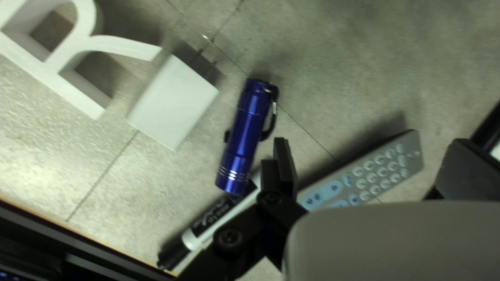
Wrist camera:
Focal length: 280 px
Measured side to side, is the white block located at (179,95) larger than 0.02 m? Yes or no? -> Yes
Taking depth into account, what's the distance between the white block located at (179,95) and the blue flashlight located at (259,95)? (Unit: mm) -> 56 mm
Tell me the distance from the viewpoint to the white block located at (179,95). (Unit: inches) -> 7.1 in
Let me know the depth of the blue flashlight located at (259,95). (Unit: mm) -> 201 mm
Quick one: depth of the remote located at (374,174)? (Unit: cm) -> 26.1 cm
